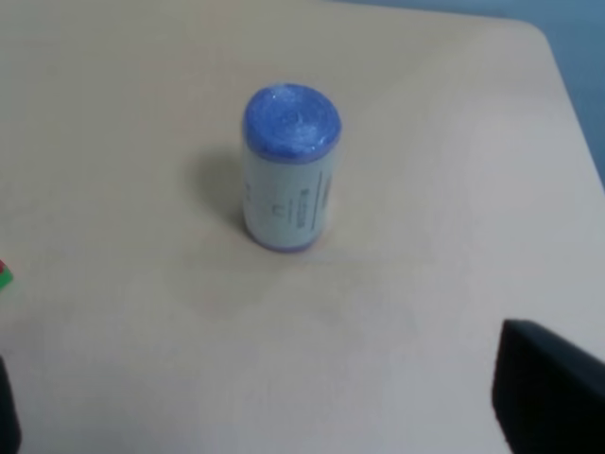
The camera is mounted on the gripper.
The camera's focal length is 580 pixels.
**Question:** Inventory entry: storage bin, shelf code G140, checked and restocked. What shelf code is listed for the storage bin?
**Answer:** The shelf code listed for the storage bin is G140.

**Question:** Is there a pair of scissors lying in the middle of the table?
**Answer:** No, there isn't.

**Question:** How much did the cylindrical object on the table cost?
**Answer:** I can't tell its price from the photo.

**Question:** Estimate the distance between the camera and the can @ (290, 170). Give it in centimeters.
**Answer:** 35.1

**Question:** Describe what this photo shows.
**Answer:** A pale cylinder with a blue top stands upright on a plain, light-coloured surface. A small bit of something red and green shows at the left edge, and dark shapes that are probably the gripper's fingers show at the lower corners. A blue area is visible beyond the surface at the upper right.

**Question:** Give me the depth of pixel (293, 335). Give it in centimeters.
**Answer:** 38.6

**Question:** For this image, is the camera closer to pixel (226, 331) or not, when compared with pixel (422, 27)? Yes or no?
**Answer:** yes

